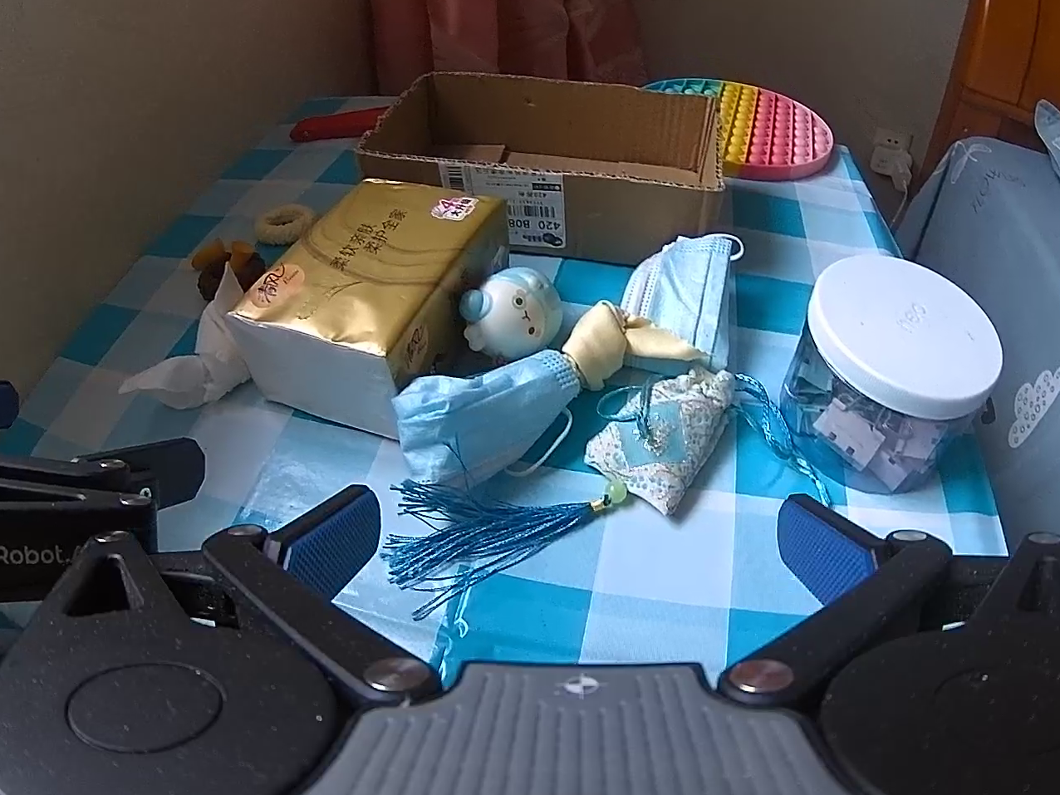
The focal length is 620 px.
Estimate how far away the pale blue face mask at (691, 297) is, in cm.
32.5
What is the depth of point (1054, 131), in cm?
80.1
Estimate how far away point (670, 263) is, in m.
0.334
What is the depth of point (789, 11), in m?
1.018
